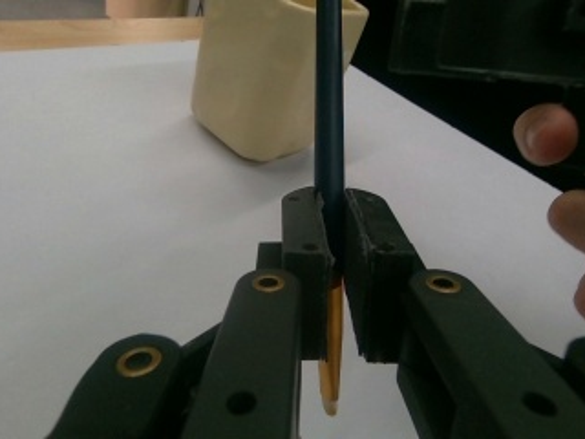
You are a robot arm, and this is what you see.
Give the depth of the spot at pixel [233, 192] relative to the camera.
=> 10.1 in
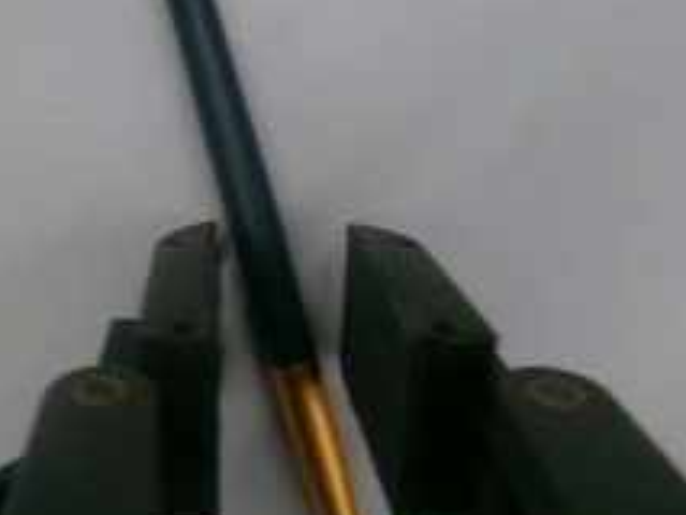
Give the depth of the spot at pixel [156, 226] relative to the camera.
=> 4.2 in
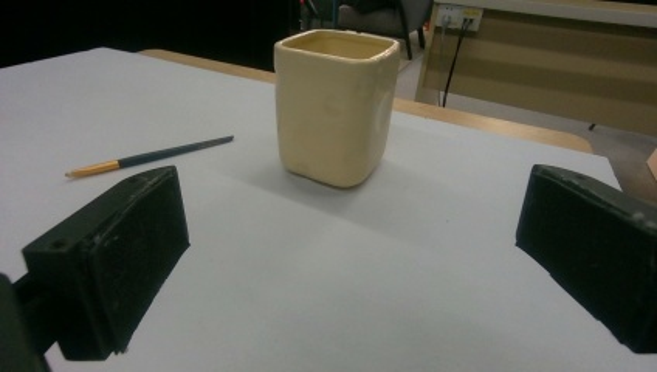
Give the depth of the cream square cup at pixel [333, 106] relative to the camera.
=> 9.6 in
